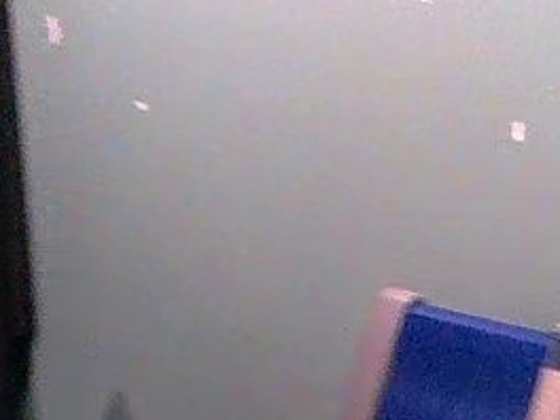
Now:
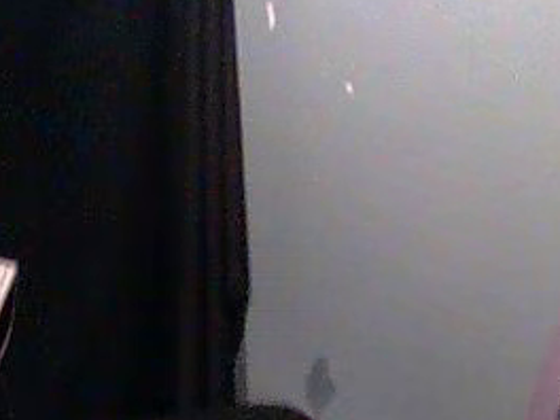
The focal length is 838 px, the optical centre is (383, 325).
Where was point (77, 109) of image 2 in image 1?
out of view
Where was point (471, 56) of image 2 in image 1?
[266, 70]
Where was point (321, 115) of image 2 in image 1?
[109, 136]
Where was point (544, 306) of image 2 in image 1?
[349, 325]
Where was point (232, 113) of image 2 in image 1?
[11, 135]
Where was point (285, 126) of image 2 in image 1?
[70, 148]
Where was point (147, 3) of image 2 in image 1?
out of view
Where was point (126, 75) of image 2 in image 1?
out of view
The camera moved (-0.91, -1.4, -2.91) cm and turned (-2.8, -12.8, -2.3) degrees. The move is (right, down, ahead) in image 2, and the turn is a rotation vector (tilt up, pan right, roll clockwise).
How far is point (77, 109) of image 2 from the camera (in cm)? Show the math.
Match in image 1: out of view, so can't triangulate
Depth ≈ 97.8 cm
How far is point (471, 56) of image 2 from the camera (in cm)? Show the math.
Match in image 1: (266, 70)
Lens distortion: small
With the camera's turn undone = (266, 70) rotated by (2.8, 12.8, 2.3) degrees = (465, 25)
Parallax in y = 25 - 56 = -31 px
Pixels from centre = 25 - 325 = -300 px
Depth = (focal length * move down - pixels from centre * move ahead) / parallax = (838 * (-1.4) - (-300) * (-2.91)) / (-31) = (-1173.2 - 873) / (-31) = -2046.2 / (-31) = 66.0 cm
